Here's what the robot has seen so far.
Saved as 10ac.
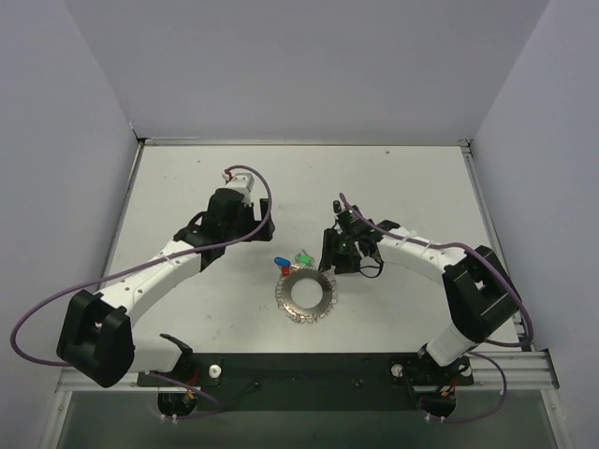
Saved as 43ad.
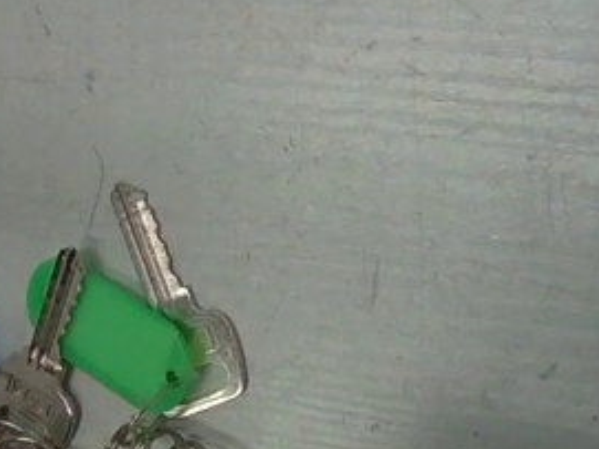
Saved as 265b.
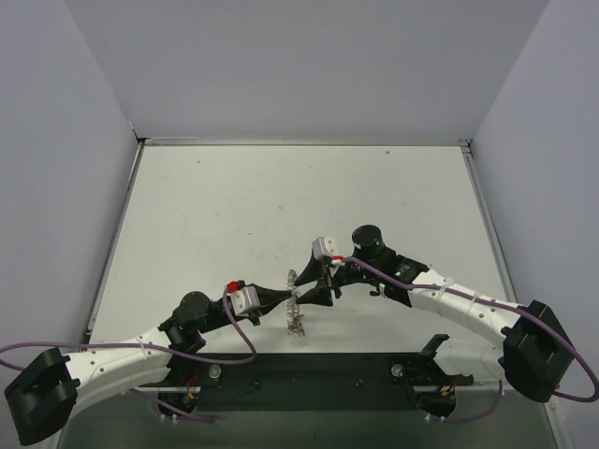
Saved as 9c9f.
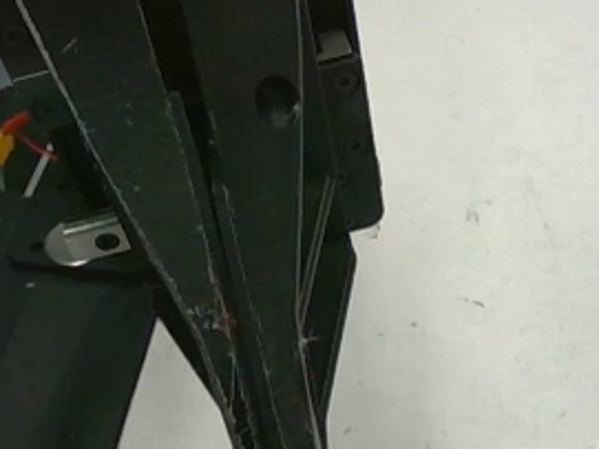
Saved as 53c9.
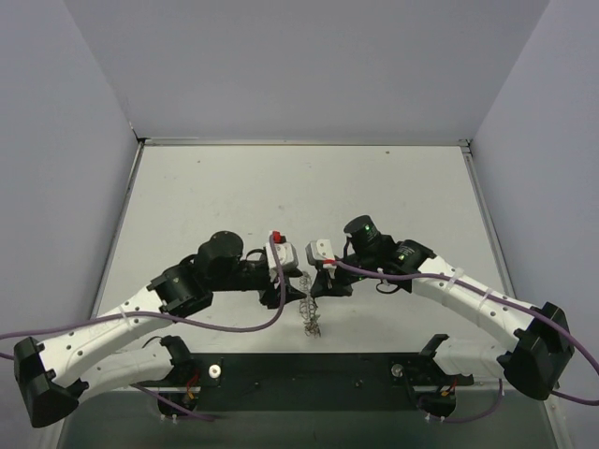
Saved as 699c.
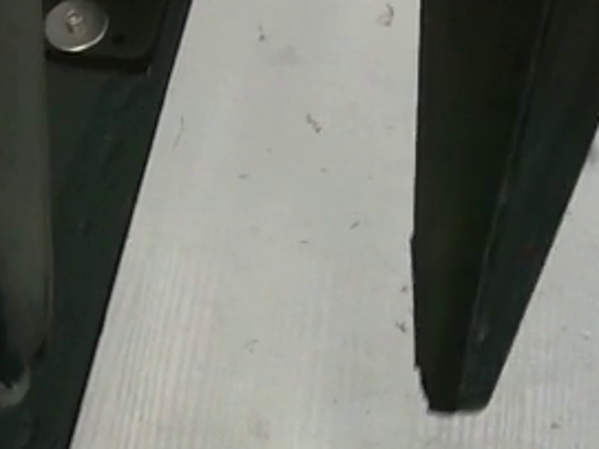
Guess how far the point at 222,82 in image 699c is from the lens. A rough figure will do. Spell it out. Thirty-seven centimetres
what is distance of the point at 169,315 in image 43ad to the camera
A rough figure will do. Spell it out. Eighteen centimetres
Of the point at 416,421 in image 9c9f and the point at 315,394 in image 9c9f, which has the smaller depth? The point at 315,394 in image 9c9f
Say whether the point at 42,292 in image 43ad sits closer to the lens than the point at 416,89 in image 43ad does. No
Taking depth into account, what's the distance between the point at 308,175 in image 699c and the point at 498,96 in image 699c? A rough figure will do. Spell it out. Twenty-seven centimetres
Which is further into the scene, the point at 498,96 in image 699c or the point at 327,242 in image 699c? The point at 327,242 in image 699c
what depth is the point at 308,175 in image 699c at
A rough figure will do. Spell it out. Thirty-five centimetres
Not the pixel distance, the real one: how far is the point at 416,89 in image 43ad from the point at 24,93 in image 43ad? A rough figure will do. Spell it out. Nine centimetres
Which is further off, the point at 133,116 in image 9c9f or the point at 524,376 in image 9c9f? The point at 524,376 in image 9c9f
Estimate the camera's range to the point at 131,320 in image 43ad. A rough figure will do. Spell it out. Eighteen centimetres
